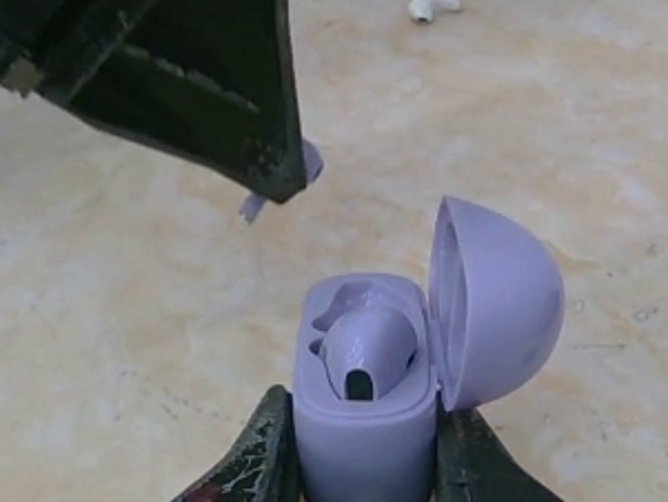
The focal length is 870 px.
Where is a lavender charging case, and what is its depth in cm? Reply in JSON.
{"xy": [387, 352], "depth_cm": 12.0}
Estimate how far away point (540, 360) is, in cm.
12.0
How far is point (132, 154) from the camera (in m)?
0.435
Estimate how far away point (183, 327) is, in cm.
34.4
